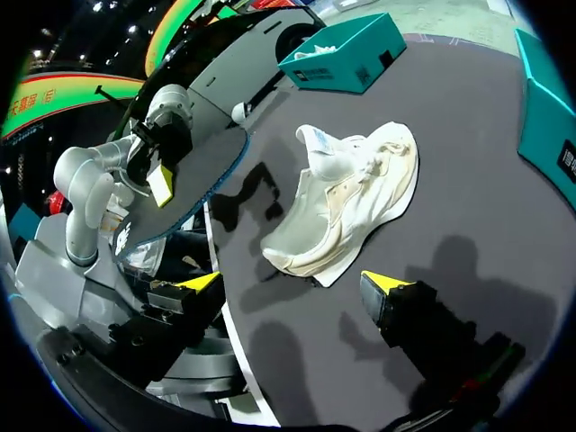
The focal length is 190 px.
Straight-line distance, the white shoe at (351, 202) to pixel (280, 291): 21.8 cm.
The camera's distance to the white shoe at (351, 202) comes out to 21.1 cm.
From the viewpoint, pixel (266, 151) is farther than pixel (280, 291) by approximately 26.8 cm.
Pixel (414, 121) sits 28.2 cm from the camera.
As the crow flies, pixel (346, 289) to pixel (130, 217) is 31.8 cm.
